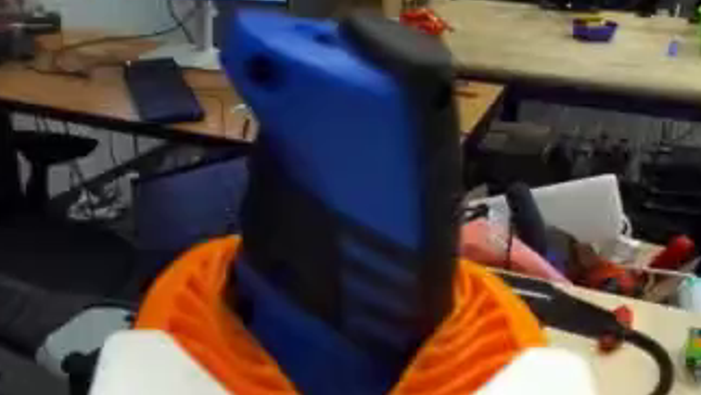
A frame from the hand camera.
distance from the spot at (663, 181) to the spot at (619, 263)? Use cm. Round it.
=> 177 cm
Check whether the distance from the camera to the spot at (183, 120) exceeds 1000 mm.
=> yes
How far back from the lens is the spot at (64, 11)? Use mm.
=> 2793 mm
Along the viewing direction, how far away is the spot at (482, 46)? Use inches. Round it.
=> 92 in
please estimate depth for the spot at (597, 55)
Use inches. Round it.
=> 90 in
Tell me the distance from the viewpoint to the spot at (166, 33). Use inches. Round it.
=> 91 in
